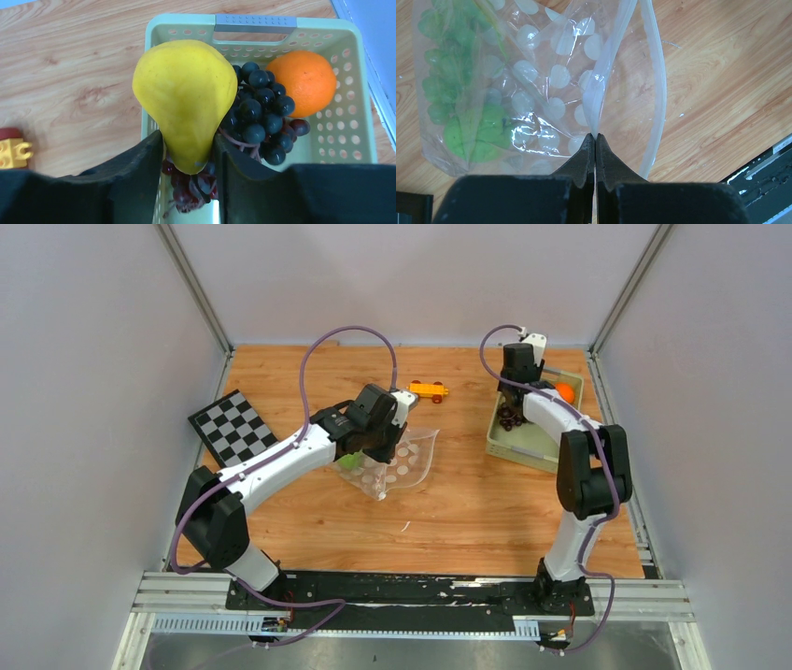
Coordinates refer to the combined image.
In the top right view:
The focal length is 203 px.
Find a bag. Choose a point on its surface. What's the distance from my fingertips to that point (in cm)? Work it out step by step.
Where the fingertips would meet: pixel (595, 137), depth ≈ 14.9 cm
Bag: pixel (550, 79), depth ≈ 25.7 cm
Forward = object depth - fingertip depth = 25.7 - 14.9 = 10.8 cm
Right of the fingertips ≈ -5.9 cm
Down from the fingertips ≈ -6.1 cm
Straight-line distance = sqrt(forward^2 + right^2 + down^2) = sqrt(10.8^2 + (-5.9)^2 + (-6.1)^2) = 13.7 cm
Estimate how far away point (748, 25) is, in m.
0.269
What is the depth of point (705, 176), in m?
0.319
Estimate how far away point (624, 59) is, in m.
0.264
